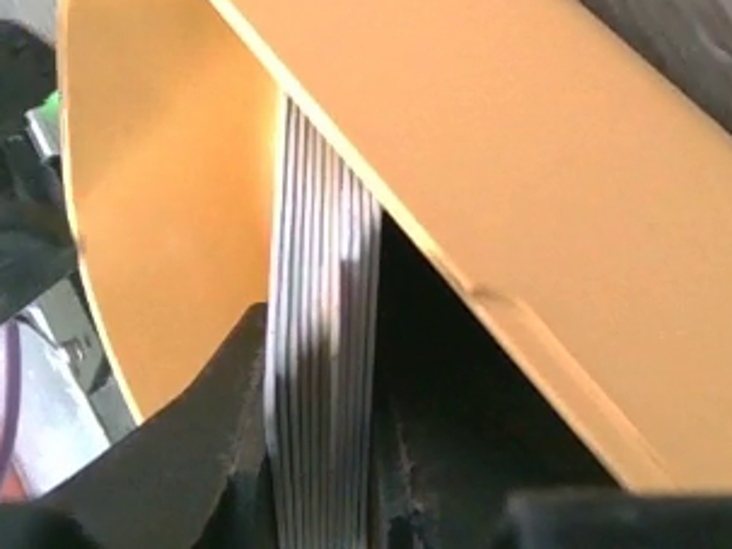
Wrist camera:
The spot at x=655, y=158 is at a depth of 4.0 inches.
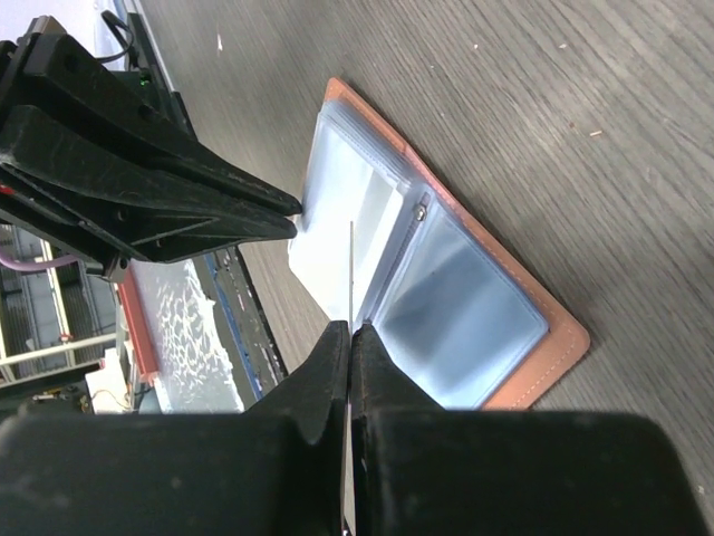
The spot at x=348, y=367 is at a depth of 4.1 inches.
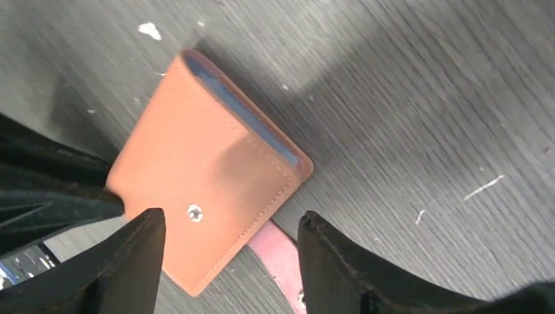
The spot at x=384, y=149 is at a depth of 6.8 inches.
